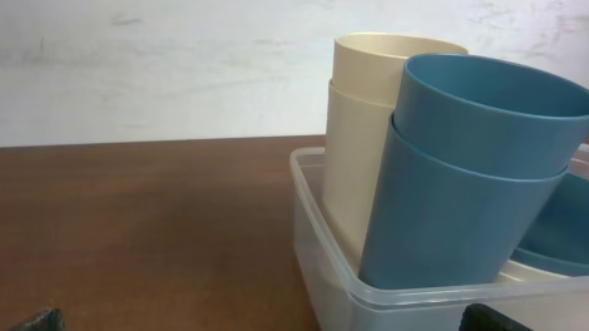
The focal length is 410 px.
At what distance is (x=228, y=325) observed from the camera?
0.310m

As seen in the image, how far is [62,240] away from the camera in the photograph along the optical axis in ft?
1.253

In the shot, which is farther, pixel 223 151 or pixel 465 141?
pixel 223 151

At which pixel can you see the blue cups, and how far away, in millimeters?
(468, 183), 189 millimeters

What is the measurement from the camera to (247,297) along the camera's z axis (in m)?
0.338

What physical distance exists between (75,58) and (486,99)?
1.652 ft

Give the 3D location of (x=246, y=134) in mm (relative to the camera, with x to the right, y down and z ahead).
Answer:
(-77, -48, 641)

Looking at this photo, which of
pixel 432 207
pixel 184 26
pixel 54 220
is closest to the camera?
pixel 432 207

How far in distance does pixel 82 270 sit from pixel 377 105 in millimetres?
288

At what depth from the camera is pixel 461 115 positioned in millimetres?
177

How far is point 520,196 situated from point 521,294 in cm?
7.5

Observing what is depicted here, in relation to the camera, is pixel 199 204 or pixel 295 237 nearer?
pixel 295 237

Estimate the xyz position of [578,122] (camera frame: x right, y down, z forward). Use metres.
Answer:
(0.118, -0.018, 0.176)

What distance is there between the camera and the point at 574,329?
28.0 cm

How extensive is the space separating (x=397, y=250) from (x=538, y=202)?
0.072m

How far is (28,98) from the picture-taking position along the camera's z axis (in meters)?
0.531

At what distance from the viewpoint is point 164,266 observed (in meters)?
0.363

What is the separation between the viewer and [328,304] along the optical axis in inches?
11.22
